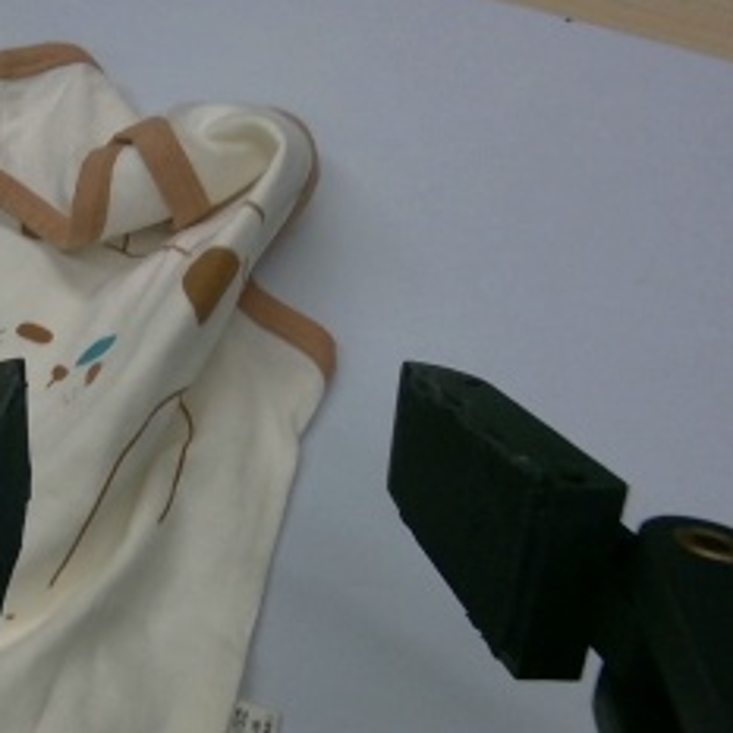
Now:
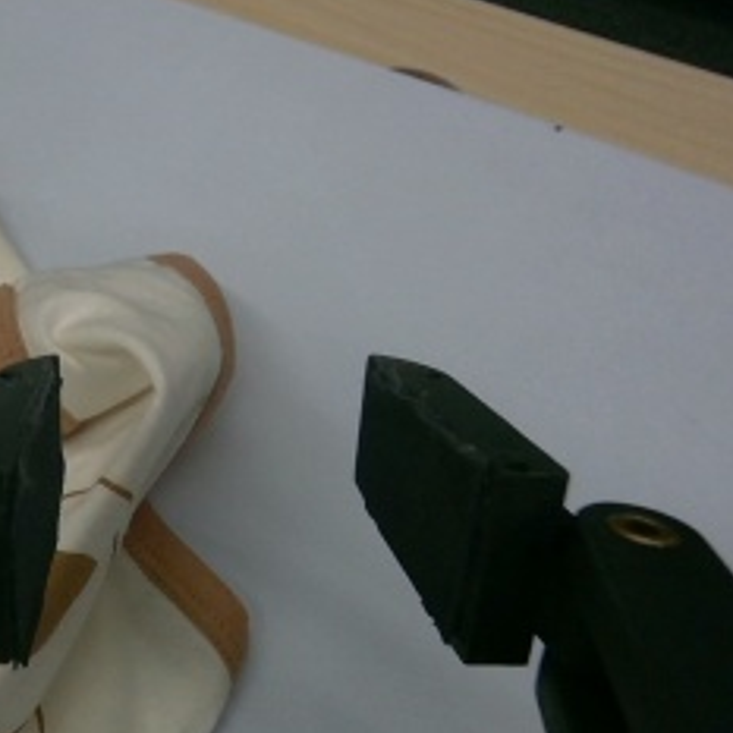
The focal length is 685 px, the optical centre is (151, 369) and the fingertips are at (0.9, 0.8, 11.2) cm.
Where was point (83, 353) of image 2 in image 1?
[223, 140]
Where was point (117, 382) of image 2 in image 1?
[246, 164]
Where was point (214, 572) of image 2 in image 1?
[310, 319]
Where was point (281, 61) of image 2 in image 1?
out of view
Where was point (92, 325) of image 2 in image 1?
[230, 118]
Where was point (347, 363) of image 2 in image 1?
[405, 185]
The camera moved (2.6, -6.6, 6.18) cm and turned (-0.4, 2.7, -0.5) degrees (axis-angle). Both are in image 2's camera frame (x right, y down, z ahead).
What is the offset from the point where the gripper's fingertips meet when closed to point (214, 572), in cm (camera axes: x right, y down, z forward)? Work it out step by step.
Match in image 1: (310, 319)
Lens distortion: small
With the camera's turn undone = (310, 319) rotated by (0.4, -2.7, 0.5) degrees = (277, 316)
Parallax in y = 316 - 572 = -256 px
Pixels from centre = 316 - 369 = -53 px
Depth = (focal length * move down - pixels from centre * move ahead) / parallax = (685 * (-6.6) - (-53) * 6.18) / (-256) = (-4521 - (-327.54)) / (-256) = -4193.46 / (-256) = 16.4 cm
Right of the camera = (x - centre x) * depth / focal length = (214 - 151) * 16.4 / 685 = 1.5 cm
Down from the camera = (y - centre y) * depth / focal length = (572 - 369) * 16.4 / 685 = 4.9 cm
From the fingertips = (right, down, depth) - fingertips = (1.5, 4.9, 16.4) - (0.9, 0.8, 11.2) = (0.6, 4.1, 5.2) cm
Between the fingers? no
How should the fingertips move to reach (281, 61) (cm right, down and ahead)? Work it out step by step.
Match in image 1: out of view, so can't triangulate
Depth by eye: about 25.9 cm
Right of the camera = (x - centre x) * depth / focal length = (281 - 151) * 25.9 / 685 = 4.9 cm
Down from the camera = (y - centre y) * depth / focal length = (61 - 369) * 25.9 / 685 = -11.6 cm
From the fingertips = (right, down, depth) - fingertips = (4.9, -11.6, 25.9) - (0.9, 0.8, 11.2) = (4.0, -12.4, 14.7) cm
Between the fingers? no
